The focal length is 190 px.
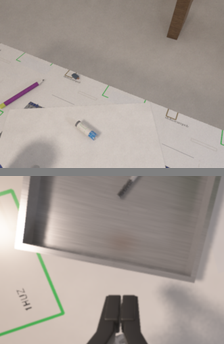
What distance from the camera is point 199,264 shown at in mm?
188

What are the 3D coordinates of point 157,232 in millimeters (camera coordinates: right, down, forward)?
(46, -27, 185)

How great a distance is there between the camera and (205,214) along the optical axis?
165 mm

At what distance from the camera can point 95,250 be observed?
0.190 m

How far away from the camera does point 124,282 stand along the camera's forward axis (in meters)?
0.195

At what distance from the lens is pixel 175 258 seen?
18.6 cm

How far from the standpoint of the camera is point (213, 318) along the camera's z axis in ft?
0.630

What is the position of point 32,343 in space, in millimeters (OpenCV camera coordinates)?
(-81, 88, 206)

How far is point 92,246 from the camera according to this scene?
190mm

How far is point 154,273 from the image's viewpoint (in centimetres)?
17.1

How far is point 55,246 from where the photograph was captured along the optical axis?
19.2cm
